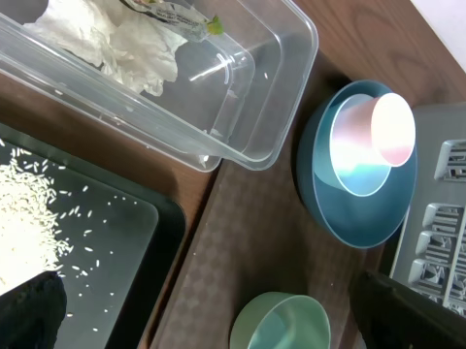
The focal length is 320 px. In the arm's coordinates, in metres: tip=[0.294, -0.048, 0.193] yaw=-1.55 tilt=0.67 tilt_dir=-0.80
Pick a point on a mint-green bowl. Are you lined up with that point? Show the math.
Mint-green bowl: pixel (282, 321)
Where the gripper would land if lowered vertically: (85, 209)
Error right in the image ≈ 0.221 m
Error up in the image ≈ -0.145 m
Image right, in the arm's axes = (cos(yaw), sin(yaw)) = (cos(-1.55), sin(-1.55)) = (0.021, -1.000)
Image up, in the arm's axes = (-sin(yaw), cos(yaw)) = (1.000, 0.021)
Move = error right * image right + error up * image up = 0.221 * (0.021, -1.000) + (-0.145) * (1.000, 0.021) = (-0.140, -0.224) m
Goal = tip + move = (0.294, -0.048) + (-0.140, -0.224) = (0.154, -0.272) m
Length of the move = sqrt((-0.140)^2 + (-0.224)^2) = 0.264 m
Lined up (within 0.02 m)? 0.264 >= 0.02, so no
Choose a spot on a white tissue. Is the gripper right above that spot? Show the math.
White tissue: pixel (111, 35)
Where the gripper would land if lowered vertically: (85, 209)
Error right in the image ≈ 0.012 m
Error up in the image ≈ 0.137 m
Image right, in the arm's axes = (cos(yaw), sin(yaw)) = (cos(-1.55), sin(-1.55)) = (0.021, -1.000)
Image up, in the arm's axes = (-sin(yaw), cos(yaw)) = (1.000, 0.021)
Move = error right * image right + error up * image up = 0.012 * (0.021, -1.000) + 0.137 * (1.000, 0.021) = (0.137, -0.009) m
Goal = tip + move = (0.294, -0.048) + (0.137, -0.009) = (0.431, -0.057) m
Length of the move = sqrt(0.137^2 + (-0.009)^2) = 0.137 m
Lined up (within 0.02 m)? 0.137 >= 0.02, so no
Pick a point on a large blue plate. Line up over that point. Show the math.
Large blue plate: pixel (361, 219)
Where the gripper would land if lowered vertically: (85, 209)
Error right in the image ≈ 0.338 m
Error up in the image ≈ -0.028 m
Image right, in the arm's axes = (cos(yaw), sin(yaw)) = (cos(-1.55), sin(-1.55)) = (0.021, -1.000)
Image up, in the arm's axes = (-sin(yaw), cos(yaw)) = (1.000, 0.021)
Move = error right * image right + error up * image up = 0.338 * (0.021, -1.000) + (-0.028) * (1.000, 0.021) = (-0.021, -0.339) m
Goal = tip + move = (0.294, -0.048) + (-0.021, -0.339) = (0.273, -0.387) m
Length of the move = sqrt((-0.021)^2 + (-0.339)^2) = 0.340 m
Lined up to begin with (within 0.02 m)? 0.340 >= 0.02, so no
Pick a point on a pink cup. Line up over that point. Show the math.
Pink cup: pixel (374, 136)
Where the gripper would land if lowered vertically: (85, 209)
Error right in the image ≈ 0.255 m
Error up in the image ≈ 0.071 m
Image right, in the arm's axes = (cos(yaw), sin(yaw)) = (cos(-1.55), sin(-1.55)) = (0.021, -1.000)
Image up, in the arm's axes = (-sin(yaw), cos(yaw)) = (1.000, 0.021)
Move = error right * image right + error up * image up = 0.255 * (0.021, -1.000) + 0.071 * (1.000, 0.021) = (0.076, -0.254) m
Goal = tip + move = (0.294, -0.048) + (0.076, -0.254) = (0.370, -0.302) m
Length of the move = sqrt(0.076^2 + (-0.254)^2) = 0.265 m
Lined up to begin with (within 0.02 m)? 0.265 >= 0.02, so no
